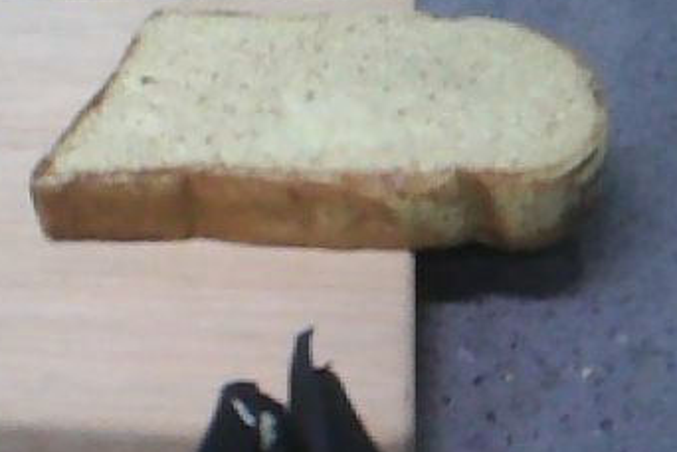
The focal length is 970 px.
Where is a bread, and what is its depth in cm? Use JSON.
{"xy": [343, 129], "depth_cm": 25.7}
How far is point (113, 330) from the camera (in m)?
0.216
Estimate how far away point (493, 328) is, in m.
0.236
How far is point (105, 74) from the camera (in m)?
0.337
